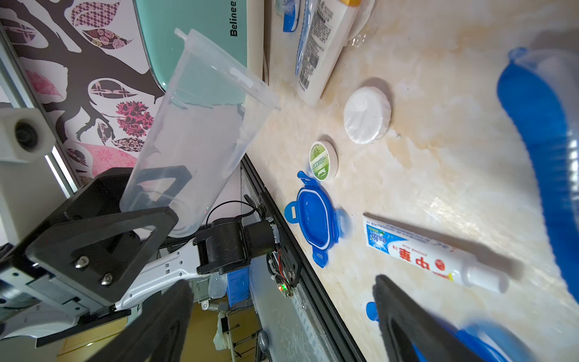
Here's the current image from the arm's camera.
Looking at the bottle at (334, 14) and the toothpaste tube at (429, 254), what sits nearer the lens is the toothpaste tube.
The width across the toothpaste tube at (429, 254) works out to 2 cm.
